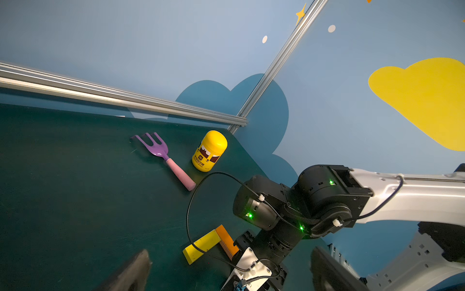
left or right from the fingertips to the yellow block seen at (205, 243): Left.
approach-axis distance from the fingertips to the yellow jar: 349 mm.
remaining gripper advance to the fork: 323 mm.
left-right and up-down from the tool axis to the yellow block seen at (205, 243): Left by 50 mm, down by 218 mm.
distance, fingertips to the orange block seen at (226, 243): 306 mm.
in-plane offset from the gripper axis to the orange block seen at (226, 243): Left by 7 mm, down by 244 mm.
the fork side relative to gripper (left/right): Left.
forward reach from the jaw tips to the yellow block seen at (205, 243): 164 mm.
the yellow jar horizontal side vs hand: Left.
